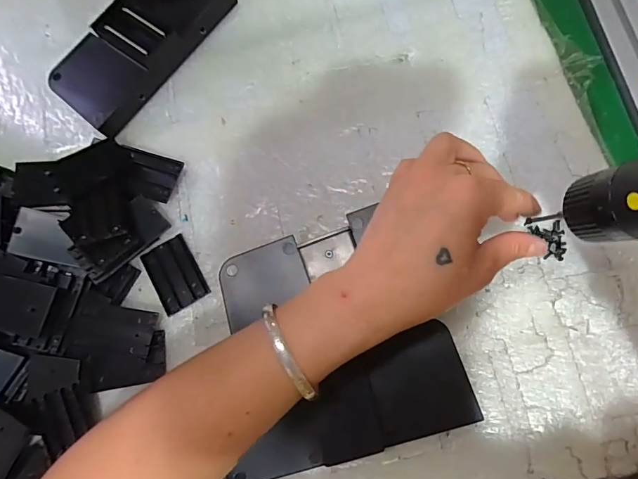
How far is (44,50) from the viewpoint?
0.405 m

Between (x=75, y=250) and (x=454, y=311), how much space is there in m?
0.284

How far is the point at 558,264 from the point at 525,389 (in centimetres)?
9.3

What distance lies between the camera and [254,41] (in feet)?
1.218

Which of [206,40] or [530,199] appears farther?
[206,40]

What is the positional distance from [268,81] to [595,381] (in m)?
0.345

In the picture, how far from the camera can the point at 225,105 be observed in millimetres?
359

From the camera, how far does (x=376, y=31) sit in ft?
1.166

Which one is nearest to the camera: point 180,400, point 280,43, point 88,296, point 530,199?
point 180,400

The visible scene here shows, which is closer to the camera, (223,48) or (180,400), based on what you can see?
(180,400)

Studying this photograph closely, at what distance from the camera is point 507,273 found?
0.281 meters

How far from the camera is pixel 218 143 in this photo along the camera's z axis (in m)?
0.350

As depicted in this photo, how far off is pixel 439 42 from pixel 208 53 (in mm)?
202

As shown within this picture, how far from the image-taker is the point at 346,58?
35.4 cm

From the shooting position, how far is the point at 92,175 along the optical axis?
331 millimetres

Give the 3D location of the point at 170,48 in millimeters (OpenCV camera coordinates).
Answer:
(-122, -160, 365)

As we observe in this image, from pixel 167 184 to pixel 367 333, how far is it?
22.2cm

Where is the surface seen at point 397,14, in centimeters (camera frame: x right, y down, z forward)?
(7.1, -19.9, 35.7)

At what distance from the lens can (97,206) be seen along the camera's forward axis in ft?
1.056

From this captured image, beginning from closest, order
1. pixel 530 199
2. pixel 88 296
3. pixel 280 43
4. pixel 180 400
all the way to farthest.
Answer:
pixel 180 400 < pixel 530 199 < pixel 88 296 < pixel 280 43

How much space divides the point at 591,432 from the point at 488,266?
0.488 feet

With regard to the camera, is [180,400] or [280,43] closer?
[180,400]

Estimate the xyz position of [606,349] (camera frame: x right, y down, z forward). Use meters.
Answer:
(0.201, 0.076, 0.255)
